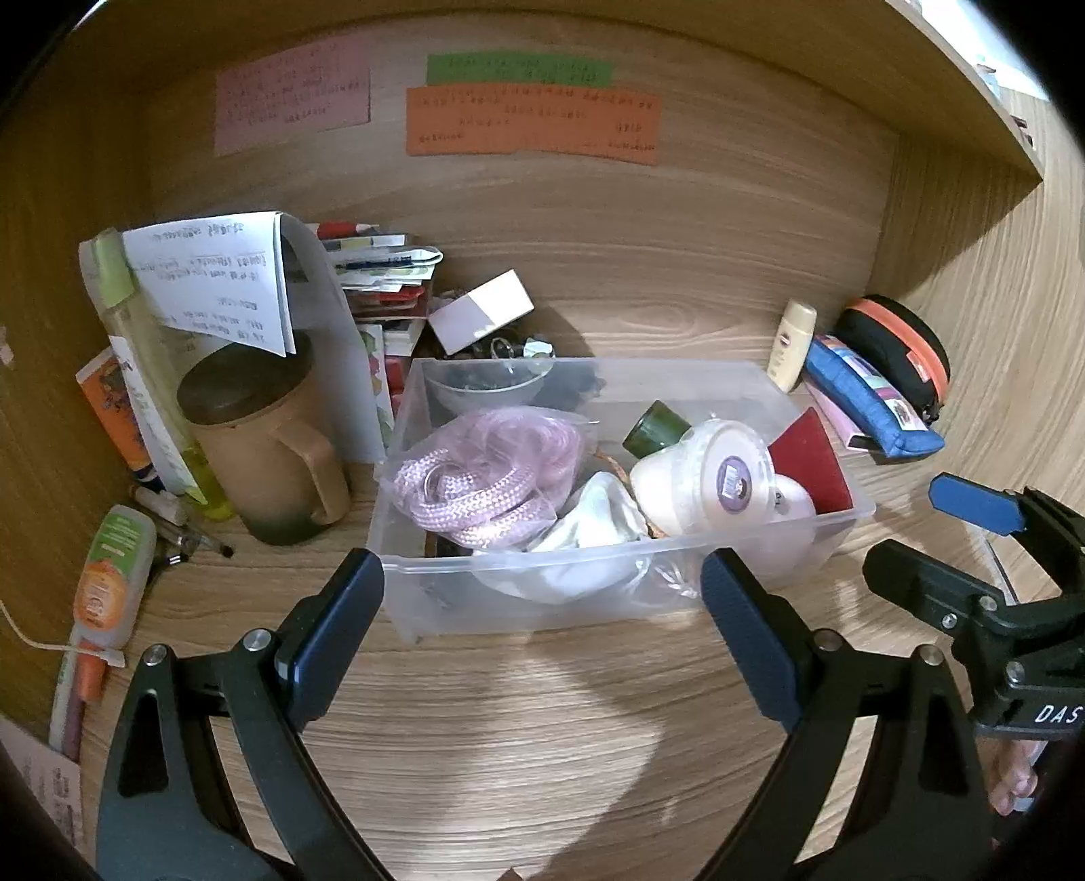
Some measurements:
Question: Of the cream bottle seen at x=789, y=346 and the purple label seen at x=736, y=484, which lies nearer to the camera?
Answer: purple label

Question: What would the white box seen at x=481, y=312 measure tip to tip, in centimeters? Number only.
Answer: 7.6

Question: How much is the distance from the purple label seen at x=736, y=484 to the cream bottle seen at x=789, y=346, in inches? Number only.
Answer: 10.7

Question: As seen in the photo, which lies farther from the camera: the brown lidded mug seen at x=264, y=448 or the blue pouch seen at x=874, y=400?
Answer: blue pouch

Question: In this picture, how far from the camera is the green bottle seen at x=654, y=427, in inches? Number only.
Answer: 11.3

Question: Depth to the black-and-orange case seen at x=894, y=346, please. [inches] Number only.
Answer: 13.0

